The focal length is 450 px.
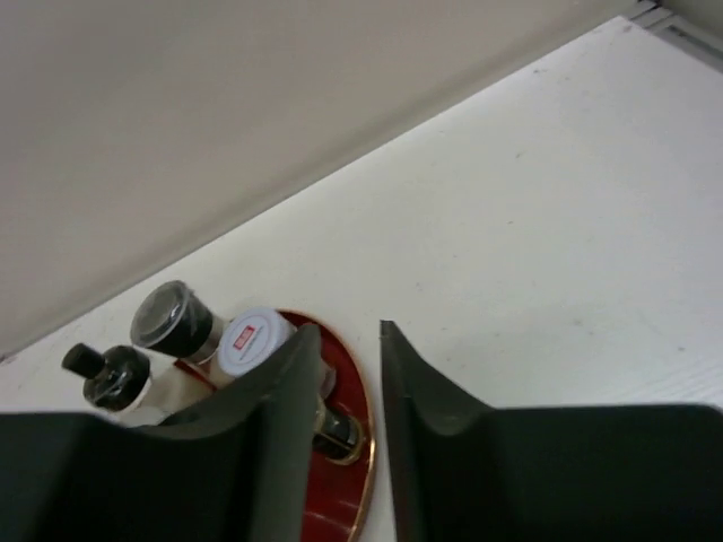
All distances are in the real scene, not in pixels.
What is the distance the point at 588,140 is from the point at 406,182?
7.66 inches

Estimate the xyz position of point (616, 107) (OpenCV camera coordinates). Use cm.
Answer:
(25.3, -16.8, 44.1)

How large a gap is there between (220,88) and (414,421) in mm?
543

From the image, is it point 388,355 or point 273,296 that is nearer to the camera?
point 388,355

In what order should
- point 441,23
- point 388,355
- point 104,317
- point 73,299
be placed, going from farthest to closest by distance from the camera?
point 73,299
point 104,317
point 441,23
point 388,355

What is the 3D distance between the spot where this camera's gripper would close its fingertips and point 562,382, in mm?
236

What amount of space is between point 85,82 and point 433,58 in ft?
1.317

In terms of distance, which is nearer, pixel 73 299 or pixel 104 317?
pixel 104 317

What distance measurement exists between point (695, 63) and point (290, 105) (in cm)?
43.2

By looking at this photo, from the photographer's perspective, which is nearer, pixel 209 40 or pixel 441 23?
pixel 209 40

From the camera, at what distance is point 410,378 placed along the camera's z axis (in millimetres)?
93

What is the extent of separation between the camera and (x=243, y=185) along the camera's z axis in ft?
2.070

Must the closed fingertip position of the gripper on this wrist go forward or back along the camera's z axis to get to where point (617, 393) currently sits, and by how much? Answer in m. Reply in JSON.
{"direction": "forward", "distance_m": 0.152}

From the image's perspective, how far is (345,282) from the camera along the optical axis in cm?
47.9

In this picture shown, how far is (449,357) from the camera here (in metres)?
0.374

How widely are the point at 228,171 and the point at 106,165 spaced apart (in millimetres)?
152

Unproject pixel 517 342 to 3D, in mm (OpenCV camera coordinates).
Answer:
(123, 54, 354)

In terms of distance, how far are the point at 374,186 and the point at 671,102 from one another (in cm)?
31.2

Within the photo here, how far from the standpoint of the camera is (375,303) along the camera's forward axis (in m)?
0.444

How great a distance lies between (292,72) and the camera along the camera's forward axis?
0.523 m

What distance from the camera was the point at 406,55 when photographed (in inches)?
20.95

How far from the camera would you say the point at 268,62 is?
1.669 feet

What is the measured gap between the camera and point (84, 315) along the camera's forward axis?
709mm

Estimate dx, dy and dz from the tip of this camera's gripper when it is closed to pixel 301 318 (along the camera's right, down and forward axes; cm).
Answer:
(-5.7, 2.5, 29.7)

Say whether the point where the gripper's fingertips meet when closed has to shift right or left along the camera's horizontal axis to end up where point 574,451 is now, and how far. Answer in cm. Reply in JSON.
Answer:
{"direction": "right", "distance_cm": 2.0}

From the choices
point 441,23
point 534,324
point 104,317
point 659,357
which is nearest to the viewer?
point 659,357

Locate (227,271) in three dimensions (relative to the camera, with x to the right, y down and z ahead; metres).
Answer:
(-0.181, -0.005, 0.591)
